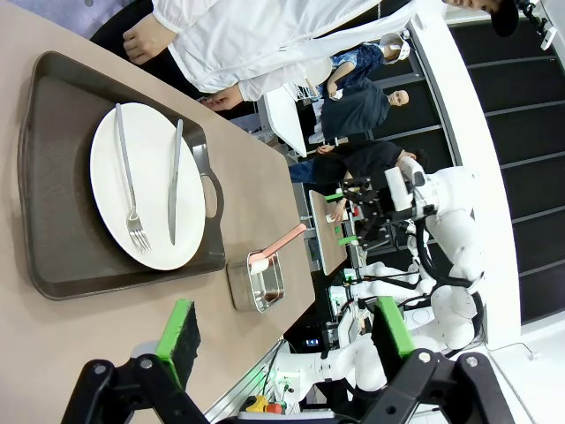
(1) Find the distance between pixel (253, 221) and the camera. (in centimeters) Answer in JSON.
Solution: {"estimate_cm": 83}
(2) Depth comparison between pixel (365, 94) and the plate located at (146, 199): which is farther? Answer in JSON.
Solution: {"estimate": "pixel (365, 94)"}
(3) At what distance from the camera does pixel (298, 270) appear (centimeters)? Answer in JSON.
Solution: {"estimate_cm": 110}
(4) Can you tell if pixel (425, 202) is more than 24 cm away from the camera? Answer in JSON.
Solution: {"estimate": true}
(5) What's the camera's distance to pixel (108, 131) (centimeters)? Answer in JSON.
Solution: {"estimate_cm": 37}
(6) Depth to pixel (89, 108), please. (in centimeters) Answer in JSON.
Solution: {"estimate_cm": 36}
